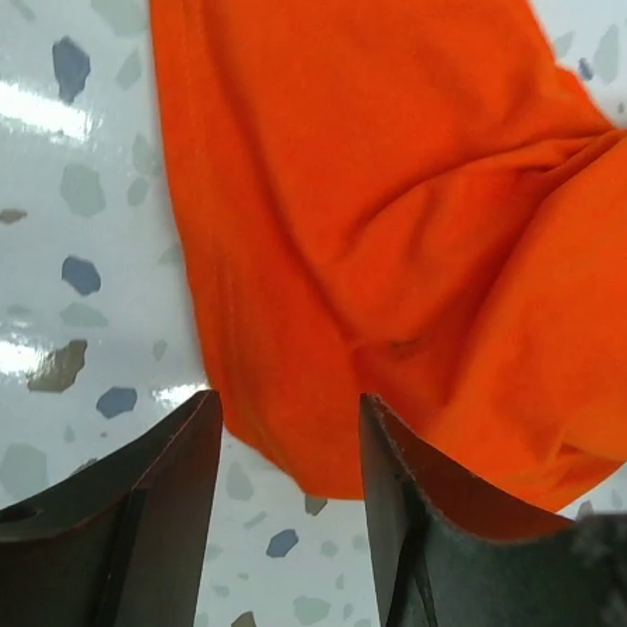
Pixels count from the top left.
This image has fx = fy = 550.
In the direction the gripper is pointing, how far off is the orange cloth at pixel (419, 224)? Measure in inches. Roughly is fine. 4 in.
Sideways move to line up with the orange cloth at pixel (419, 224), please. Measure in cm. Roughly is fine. 5 cm to the right.
